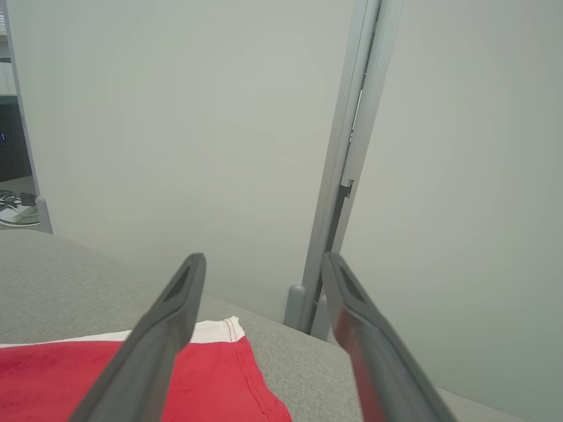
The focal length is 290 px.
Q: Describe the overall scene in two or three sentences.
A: A piece of red fabric with a white edge lies on a grey, speckled surface, with two dark gripper fingers reaching in from the bottom of the view. Behind it stand pale panels joined by a grey metal post. At the far left, some cables and dark equipment are partly visible.
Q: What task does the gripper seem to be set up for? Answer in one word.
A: Folding
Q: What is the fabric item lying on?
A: A grey, speckled surface
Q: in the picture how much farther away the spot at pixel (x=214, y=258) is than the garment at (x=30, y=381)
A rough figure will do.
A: 22 inches
